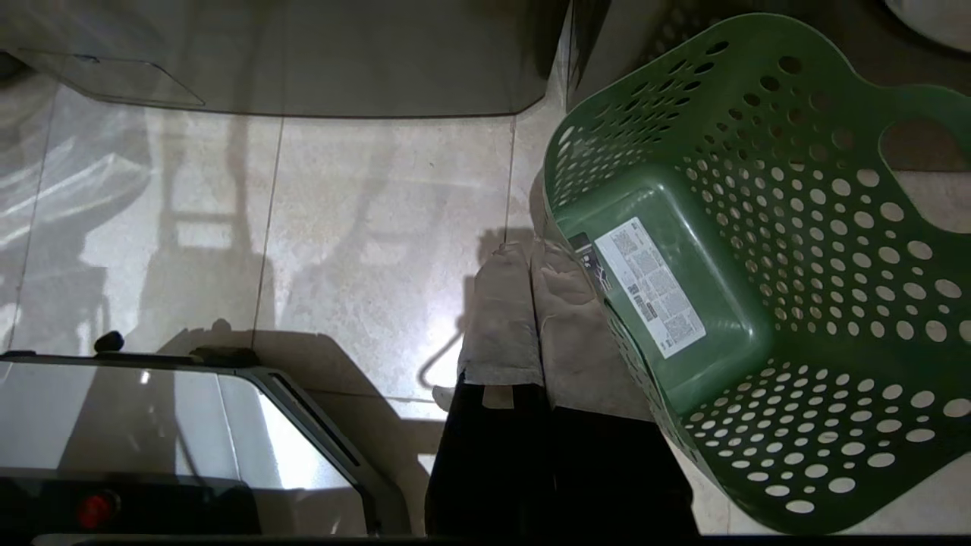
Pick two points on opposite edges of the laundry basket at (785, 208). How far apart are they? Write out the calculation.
Actual size: about 39.4 cm
Opposite edges: (691, 39), (932, 472)
Apparent size = sqrt((932 - 691)^2 + (472 - 39)^2) = 496 px
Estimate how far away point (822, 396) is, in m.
0.531
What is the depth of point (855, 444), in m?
0.438
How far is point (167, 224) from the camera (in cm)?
70.5
